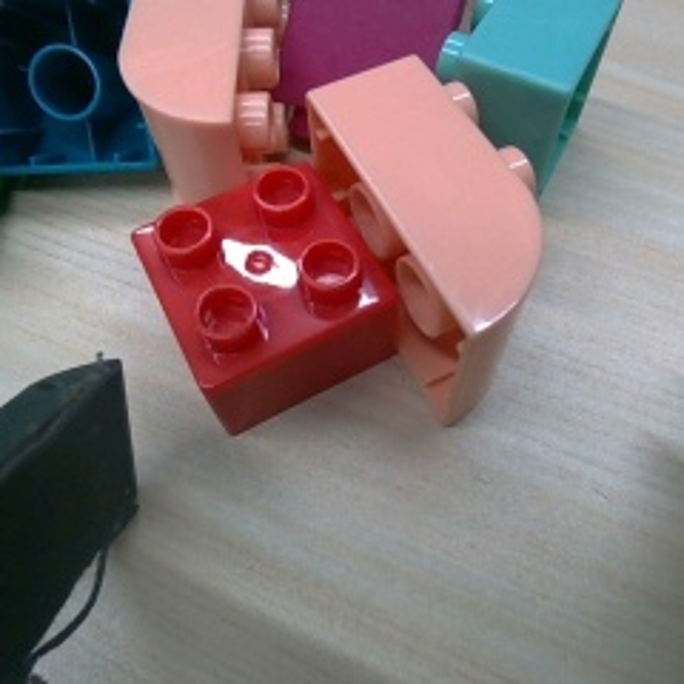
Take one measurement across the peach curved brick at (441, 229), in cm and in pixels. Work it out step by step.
True span: about 2.4 cm
Opposite edges: (379, 258), (535, 187)
Apparent span = sqrt((535 - 379)^2 + (258 - 187)^2) = 171 px
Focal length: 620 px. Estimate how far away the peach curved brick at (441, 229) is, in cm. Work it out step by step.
Depth = focal length * true span / apparent span = 620 * 2.4 / 171 = 8.7 cm
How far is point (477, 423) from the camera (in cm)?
10.3
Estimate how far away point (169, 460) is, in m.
0.100
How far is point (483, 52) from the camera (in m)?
0.097
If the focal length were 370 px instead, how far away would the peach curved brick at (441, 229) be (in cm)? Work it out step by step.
Depth = focal length * true span / apparent span = 370 * 2.4 / 171 = 5.2 cm
